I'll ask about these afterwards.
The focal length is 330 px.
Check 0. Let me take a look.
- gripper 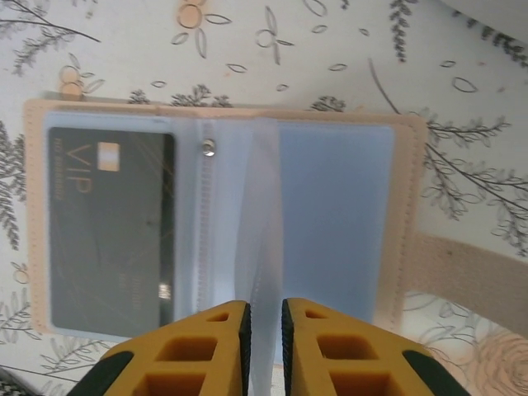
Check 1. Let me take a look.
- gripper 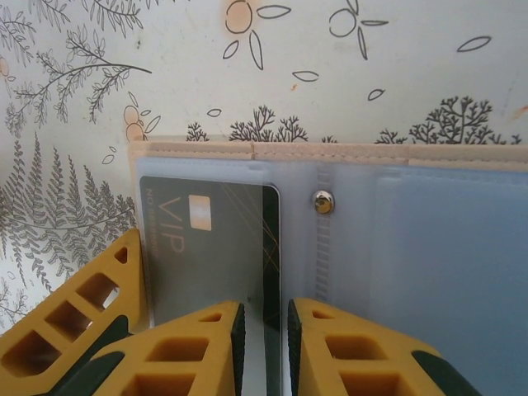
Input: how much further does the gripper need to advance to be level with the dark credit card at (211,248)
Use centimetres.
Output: 2.2
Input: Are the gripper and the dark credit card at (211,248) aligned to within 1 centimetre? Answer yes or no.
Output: no
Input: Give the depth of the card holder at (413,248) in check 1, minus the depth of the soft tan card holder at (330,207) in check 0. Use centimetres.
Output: -4.4
